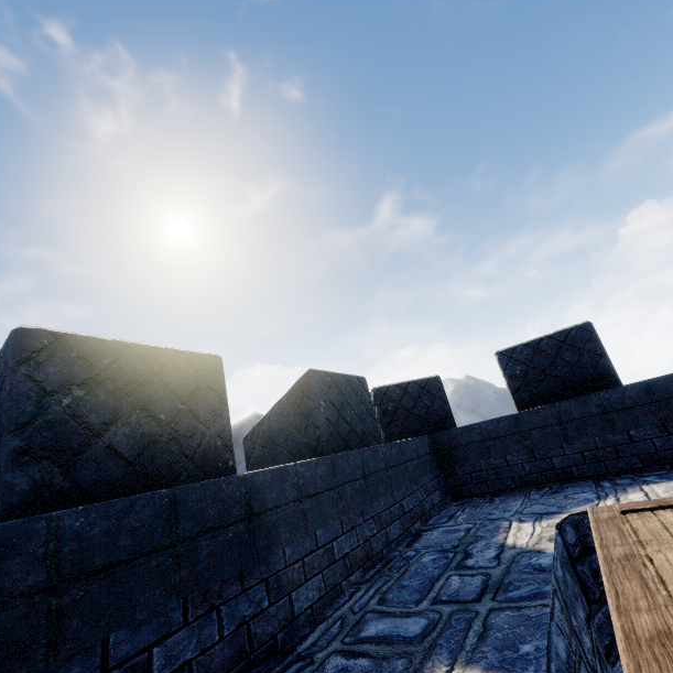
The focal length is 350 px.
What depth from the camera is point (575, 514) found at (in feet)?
10.8

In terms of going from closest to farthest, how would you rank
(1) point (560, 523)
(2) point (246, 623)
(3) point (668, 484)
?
1. (2) point (246, 623)
2. (1) point (560, 523)
3. (3) point (668, 484)

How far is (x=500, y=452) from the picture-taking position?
509cm

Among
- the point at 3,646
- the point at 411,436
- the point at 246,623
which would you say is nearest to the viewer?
the point at 3,646

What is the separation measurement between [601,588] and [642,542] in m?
1.21

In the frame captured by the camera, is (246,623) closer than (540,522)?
Yes

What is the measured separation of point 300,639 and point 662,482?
385 cm

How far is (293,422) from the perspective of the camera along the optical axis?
3.96 meters

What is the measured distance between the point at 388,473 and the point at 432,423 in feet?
7.63

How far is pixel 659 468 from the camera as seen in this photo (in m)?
4.16

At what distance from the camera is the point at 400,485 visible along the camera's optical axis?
412 cm

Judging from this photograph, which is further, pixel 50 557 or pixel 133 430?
pixel 133 430

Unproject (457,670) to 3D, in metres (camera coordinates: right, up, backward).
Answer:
(0.53, -1.45, -1.50)

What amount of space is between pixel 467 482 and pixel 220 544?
4295mm

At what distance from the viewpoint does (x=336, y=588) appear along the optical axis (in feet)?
8.73

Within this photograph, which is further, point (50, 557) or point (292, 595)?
point (292, 595)

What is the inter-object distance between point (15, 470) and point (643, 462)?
5.92 metres

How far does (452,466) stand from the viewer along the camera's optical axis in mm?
5415

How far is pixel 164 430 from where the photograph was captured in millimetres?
2302

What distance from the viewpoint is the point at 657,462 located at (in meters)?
4.18

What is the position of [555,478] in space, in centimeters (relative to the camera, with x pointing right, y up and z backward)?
(295, -192, -469)

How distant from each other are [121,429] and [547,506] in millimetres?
4128

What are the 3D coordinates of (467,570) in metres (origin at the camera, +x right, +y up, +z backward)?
(0.97, -1.73, -2.57)
